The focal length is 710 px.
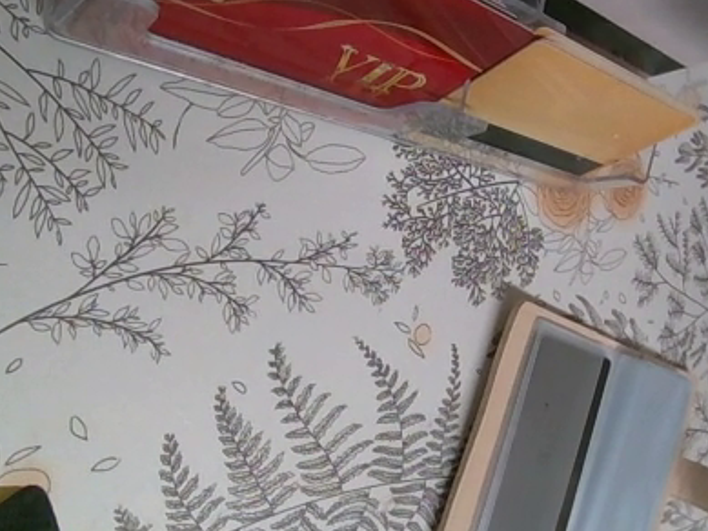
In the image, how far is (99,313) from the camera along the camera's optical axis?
0.171m

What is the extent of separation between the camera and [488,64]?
0.600 ft

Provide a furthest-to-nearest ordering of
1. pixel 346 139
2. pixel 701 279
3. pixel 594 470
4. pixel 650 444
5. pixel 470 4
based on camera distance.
pixel 701 279, pixel 650 444, pixel 594 470, pixel 346 139, pixel 470 4

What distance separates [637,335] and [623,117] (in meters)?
0.136

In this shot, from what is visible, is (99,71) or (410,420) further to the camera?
(410,420)

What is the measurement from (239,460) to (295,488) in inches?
0.90

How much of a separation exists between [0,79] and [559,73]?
13.8 centimetres

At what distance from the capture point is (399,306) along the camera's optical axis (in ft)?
0.750

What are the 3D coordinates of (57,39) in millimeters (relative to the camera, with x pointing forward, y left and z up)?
(158, 65, 50)

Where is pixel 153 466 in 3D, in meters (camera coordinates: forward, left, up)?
(0.185, 0.051, -0.052)

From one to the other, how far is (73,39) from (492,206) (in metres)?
0.147

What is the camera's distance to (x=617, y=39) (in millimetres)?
216

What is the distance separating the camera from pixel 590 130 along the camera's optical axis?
0.738 ft

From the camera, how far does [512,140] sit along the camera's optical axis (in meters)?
0.226

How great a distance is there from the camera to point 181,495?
0.625 feet

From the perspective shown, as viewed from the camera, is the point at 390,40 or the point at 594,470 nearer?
the point at 390,40

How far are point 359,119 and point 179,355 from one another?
84 mm

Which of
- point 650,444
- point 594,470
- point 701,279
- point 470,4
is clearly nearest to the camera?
point 470,4

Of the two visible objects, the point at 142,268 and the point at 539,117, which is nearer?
the point at 142,268

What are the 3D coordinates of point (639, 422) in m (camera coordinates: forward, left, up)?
(0.310, -0.128, -0.070)

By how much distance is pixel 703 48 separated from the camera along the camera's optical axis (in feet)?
0.724

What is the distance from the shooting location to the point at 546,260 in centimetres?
27.2

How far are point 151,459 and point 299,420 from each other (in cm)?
4.5
